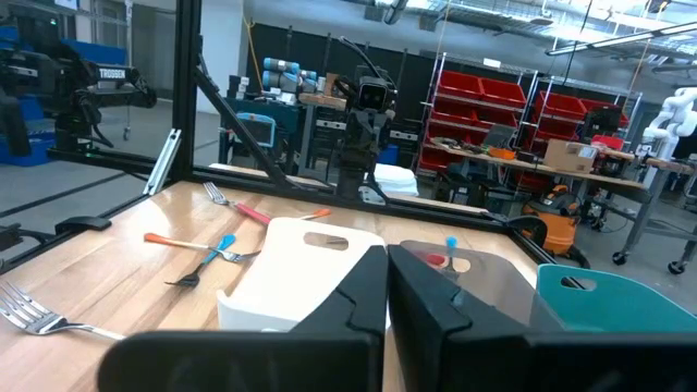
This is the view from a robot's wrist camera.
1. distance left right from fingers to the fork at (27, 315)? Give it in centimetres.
30.1 centimetres left
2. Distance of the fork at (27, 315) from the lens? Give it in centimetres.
31.5 centimetres
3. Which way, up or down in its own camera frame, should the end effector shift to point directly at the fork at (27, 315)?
Down
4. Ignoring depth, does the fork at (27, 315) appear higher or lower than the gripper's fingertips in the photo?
Lower
